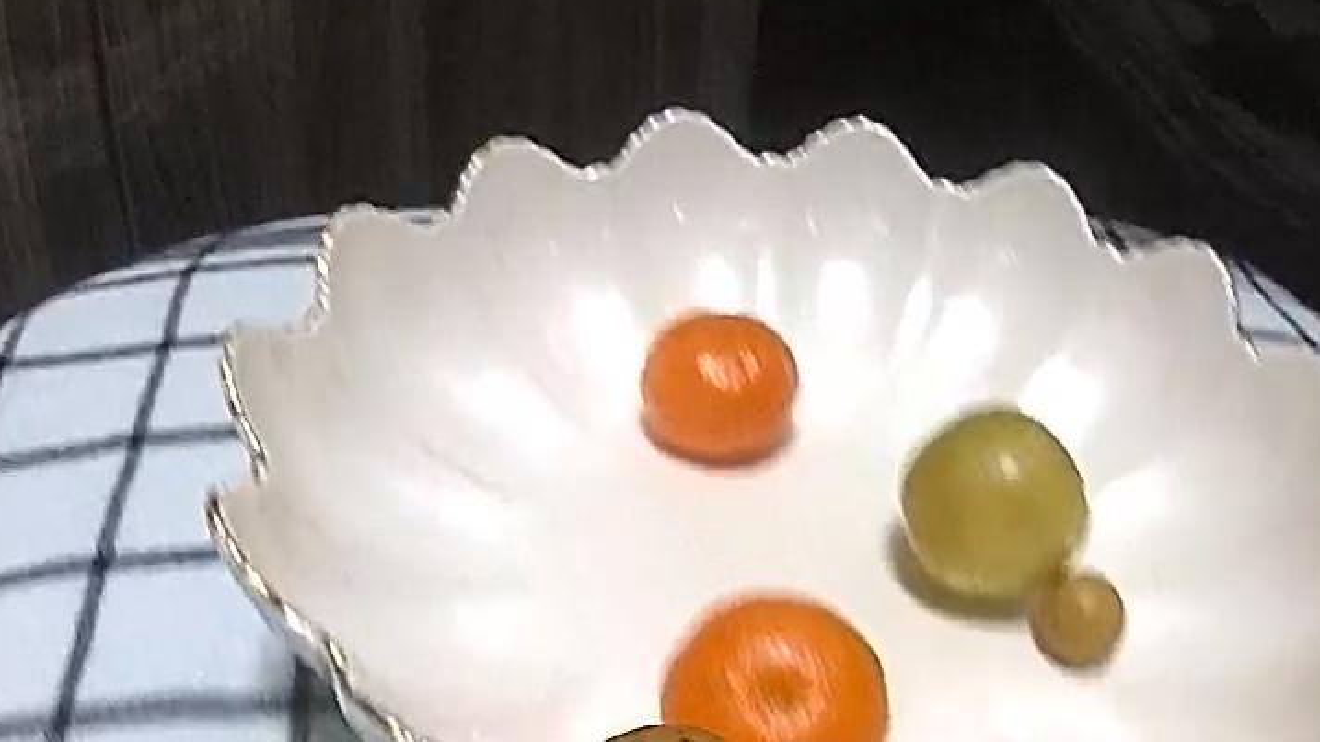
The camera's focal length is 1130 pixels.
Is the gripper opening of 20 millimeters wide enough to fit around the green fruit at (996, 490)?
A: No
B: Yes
A
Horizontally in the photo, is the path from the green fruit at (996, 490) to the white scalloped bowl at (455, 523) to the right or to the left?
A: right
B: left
B
